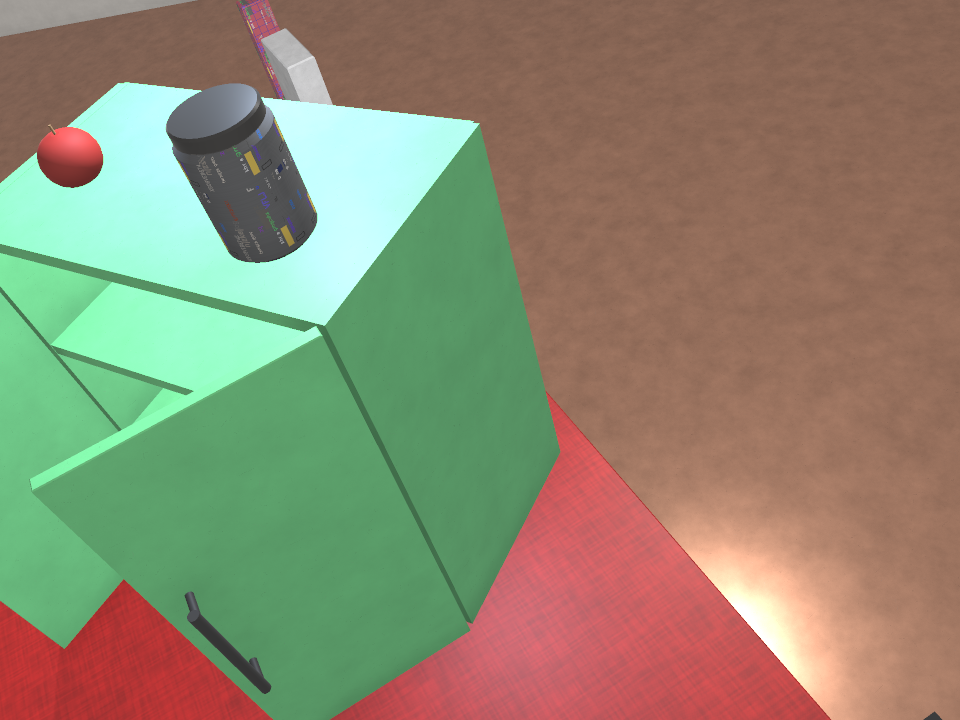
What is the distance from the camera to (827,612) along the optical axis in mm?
1609

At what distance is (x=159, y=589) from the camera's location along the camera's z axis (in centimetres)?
76.2

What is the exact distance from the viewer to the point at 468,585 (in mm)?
1039

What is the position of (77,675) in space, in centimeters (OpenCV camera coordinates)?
(-52.1, 40.8, 114.4)

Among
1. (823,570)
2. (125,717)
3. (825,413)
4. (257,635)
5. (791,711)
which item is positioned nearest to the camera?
(257,635)

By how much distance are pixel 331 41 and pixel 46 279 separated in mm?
2770

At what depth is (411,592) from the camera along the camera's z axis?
95.5 centimetres

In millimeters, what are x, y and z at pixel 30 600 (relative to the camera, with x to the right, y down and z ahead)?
(-562, 301, 1105)

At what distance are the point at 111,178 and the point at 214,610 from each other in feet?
1.465

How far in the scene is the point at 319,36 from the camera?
11.678 ft

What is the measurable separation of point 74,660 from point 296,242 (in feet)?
2.445

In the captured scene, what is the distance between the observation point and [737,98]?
2.693 meters

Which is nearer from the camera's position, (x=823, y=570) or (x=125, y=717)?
(x=125, y=717)

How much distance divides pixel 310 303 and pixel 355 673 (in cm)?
49.3

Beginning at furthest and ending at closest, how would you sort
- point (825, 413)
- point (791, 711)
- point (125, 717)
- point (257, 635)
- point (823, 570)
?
point (825, 413)
point (823, 570)
point (125, 717)
point (791, 711)
point (257, 635)

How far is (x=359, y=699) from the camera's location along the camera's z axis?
103.6 centimetres

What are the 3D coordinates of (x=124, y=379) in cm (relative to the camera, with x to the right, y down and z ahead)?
(-45.5, 2.5, 113.0)

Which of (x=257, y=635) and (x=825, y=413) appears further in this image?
(x=825, y=413)

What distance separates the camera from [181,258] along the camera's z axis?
78.7 cm

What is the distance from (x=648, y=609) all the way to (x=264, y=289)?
60.0cm

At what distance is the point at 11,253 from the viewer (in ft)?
2.862

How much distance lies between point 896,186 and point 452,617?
184.9 cm

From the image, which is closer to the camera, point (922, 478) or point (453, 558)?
point (453, 558)
